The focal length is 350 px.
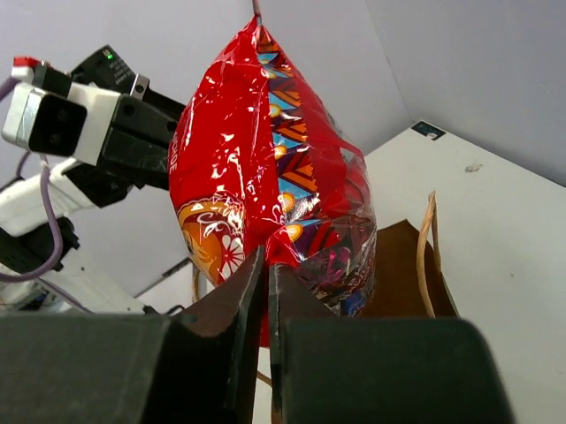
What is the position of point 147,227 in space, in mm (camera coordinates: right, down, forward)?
(-373, 28, 946)

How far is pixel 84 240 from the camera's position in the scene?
92.3cm

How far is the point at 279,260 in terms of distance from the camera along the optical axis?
0.464 ft

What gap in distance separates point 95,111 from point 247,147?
149 millimetres

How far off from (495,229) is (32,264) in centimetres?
73.0

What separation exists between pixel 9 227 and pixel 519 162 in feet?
2.814

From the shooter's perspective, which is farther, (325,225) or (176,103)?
(176,103)

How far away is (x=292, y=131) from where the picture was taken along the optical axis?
6.36 inches

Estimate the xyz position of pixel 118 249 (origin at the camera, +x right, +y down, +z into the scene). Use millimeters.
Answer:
(-457, 90, 957)

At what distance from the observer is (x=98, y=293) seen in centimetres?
59.4

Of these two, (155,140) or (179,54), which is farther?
(179,54)

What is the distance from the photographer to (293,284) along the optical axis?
101 millimetres

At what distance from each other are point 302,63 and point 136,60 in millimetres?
369

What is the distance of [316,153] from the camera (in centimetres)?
15.8

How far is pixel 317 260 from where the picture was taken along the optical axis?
0.141m

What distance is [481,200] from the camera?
624mm

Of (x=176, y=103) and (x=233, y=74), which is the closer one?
(x=233, y=74)

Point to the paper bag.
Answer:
(402,274)
